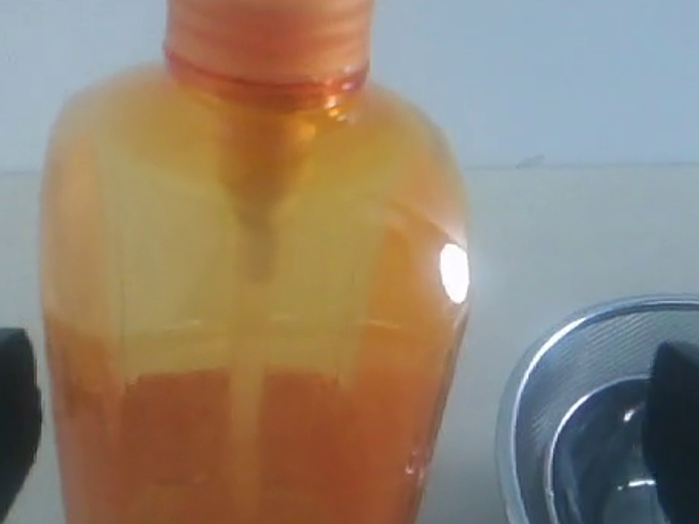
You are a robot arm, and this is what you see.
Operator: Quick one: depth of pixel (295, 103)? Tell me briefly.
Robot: The estimated depth of pixel (295, 103) from the camera is 50.1 centimeters.
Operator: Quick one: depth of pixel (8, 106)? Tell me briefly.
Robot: The estimated depth of pixel (8, 106) from the camera is 46.0 centimeters.
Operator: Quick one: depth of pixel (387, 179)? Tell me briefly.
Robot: The estimated depth of pixel (387, 179) from the camera is 51.2 centimeters.
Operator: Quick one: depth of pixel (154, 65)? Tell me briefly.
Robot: The estimated depth of pixel (154, 65) from the camera is 46.4 centimeters.
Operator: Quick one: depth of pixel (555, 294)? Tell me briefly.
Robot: The estimated depth of pixel (555, 294) from the camera is 44.9 centimeters.
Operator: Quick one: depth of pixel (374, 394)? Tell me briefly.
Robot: The estimated depth of pixel (374, 394) from the camera is 36.8 centimeters.
